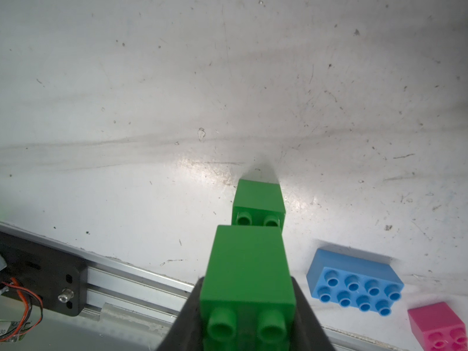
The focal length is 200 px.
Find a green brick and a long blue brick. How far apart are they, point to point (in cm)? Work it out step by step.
Green brick: at (247, 297), depth ≈ 6.5 cm
Long blue brick: at (349, 280), depth ≈ 14.8 cm
Difference across the image ≈ 8.5 cm
Depth difference = 14.8 − 6.5 = 8.3 cm
Total distance = √(difference across the image² + depth difference²) = √(8.5² + 8.3²) = 11.9 cm
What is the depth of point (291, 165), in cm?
14.4
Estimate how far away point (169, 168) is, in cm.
15.2
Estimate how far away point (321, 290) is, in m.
0.154
